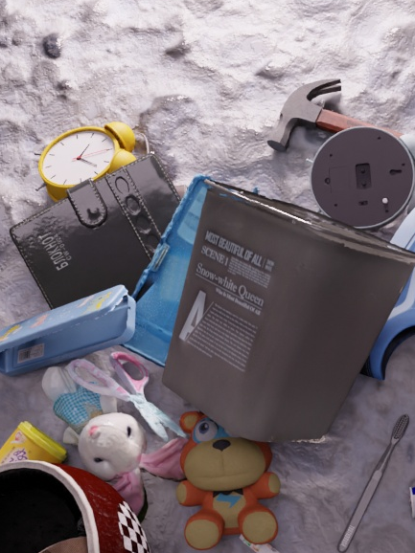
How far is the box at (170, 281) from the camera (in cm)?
102.0
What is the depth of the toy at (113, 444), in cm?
99.7
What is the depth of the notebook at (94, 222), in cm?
109.2
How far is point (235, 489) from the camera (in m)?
0.910
